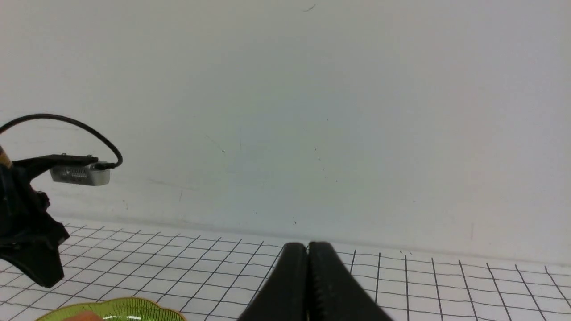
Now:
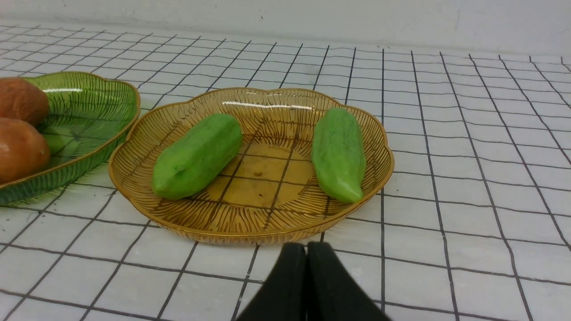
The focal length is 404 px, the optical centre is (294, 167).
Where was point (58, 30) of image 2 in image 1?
[119, 232]
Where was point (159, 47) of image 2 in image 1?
[205, 254]
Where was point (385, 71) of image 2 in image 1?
[409, 282]
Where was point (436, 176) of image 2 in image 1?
out of view
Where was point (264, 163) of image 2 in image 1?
out of view
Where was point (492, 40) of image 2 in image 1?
[506, 250]
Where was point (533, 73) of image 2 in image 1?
[550, 288]
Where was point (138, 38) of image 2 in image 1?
[187, 242]
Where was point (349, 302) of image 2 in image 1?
on the gripper
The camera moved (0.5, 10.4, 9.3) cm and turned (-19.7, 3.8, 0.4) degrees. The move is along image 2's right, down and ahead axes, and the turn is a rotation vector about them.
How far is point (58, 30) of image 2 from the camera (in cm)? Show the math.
Match in image 1: (119, 232)
Lens distortion: small
Without the rotation = (119, 232) rotated by (19.7, -3.8, -0.4) degrees = (85, 93)
Parallax in y = 93 − 30 = 63 px
Pixels from centre = 93 − 167 = -74 px
Depth = (focal length × move down − pixels from centre × move ahead) / parallax = (404 × 10.4 − (-74) × 9.3) / 63 = (4201.6 − (-688.2)) / 63 = 4889.8 / 63 = 77.6 cm
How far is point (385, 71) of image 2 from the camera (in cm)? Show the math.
Match in image 1: (409, 282)
Lens distortion: small
Without the rotation = (409, 282) rotated by (19.7, -3.8, -0.4) degrees = (377, 139)
Parallax in y = 139 − 71 = 68 px
Pixels from centre = 139 − 167 = -28 px
Depth = (focal length × move down − pixels from centre × move ahead) / parallax = (404 × 10.4 − (-28) × 9.3) / 68 = (4201.6 − (-260.4)) / 68 = 4462 / 68 = 65.6 cm
